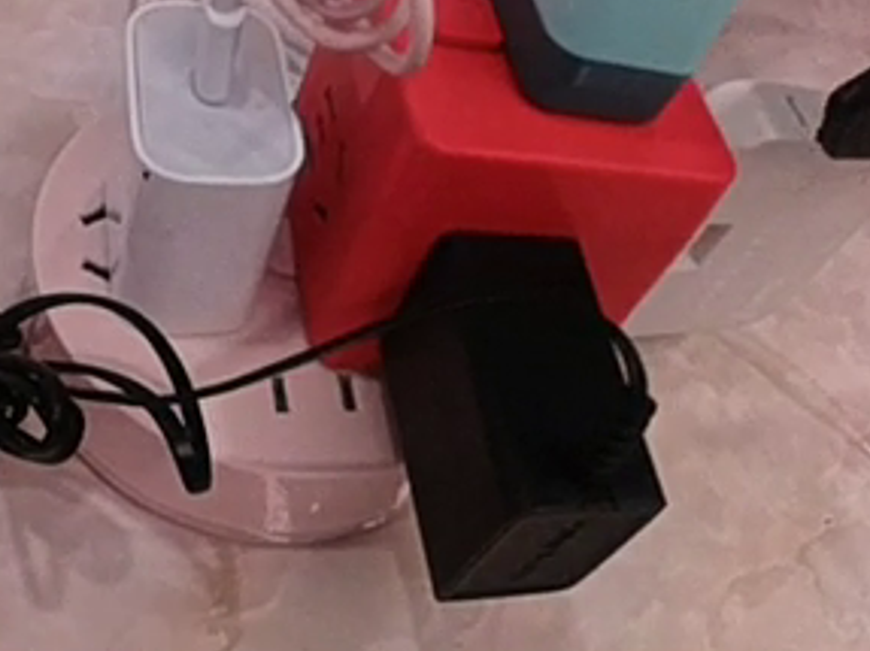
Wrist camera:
> With the camera held level facing south, which way from centre lies the white plug near (210, 155), west or east?
[A] west [B] east
[B] east
> From the viewpoint of someone standing in front of the camera but facing toward the lens, on which side, left or right, does the white plug near (210, 155) sit relative to the black plug near (528, 443)?
[A] left [B] right
[B] right
